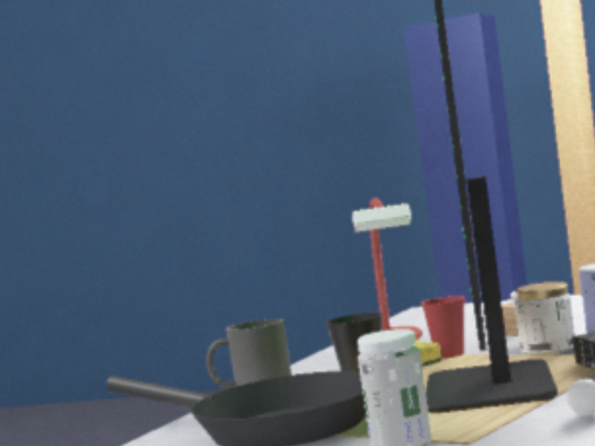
camera-to-point at 400,405 distance: 1.11 m.
range delta the monitor at 478,380 minus the point at 366,347: 0.26 m.
depth diff the cup at 447,325 - the point at 503,345: 0.27 m.
deeper object, the point at 457,400 vs the point at 445,356: The point at 445,356.
the point at 355,425 distance from lens: 1.27 m.
the point at 333,429 → the monitor at 478,380 length: 0.25 m.
